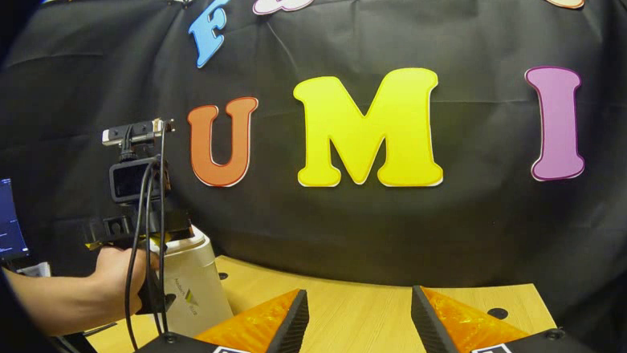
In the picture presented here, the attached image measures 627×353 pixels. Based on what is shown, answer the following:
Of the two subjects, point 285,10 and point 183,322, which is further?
point 285,10

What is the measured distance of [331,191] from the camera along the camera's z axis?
0.645m

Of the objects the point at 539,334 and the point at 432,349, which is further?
the point at 432,349

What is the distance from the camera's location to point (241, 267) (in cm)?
84.1

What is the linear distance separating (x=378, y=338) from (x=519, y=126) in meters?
0.620

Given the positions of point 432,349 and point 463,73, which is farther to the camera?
point 463,73

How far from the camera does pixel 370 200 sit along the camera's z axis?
60.1 cm

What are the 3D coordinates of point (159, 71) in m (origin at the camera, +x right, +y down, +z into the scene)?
(-0.777, -0.561, 0.982)

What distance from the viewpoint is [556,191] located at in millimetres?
392

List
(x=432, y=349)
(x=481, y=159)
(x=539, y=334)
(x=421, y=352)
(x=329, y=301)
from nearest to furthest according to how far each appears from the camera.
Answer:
(x=539, y=334), (x=432, y=349), (x=421, y=352), (x=481, y=159), (x=329, y=301)

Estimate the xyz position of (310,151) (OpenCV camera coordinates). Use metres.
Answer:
(-0.009, -0.073, 0.659)

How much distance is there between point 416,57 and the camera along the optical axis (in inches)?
20.57

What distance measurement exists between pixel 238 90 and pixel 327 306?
75.9cm

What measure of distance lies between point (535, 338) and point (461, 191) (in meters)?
0.514

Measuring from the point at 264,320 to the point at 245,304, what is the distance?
616 millimetres

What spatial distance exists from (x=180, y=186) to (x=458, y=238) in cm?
97.8

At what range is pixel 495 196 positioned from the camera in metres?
0.465

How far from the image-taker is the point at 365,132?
58.8 cm

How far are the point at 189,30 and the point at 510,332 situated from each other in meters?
1.324

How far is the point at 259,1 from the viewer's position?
709 mm

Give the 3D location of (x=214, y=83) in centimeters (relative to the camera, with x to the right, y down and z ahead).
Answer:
(-36.3, -36.6, 80.9)

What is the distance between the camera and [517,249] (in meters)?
0.458

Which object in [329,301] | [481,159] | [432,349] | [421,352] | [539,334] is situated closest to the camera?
[539,334]
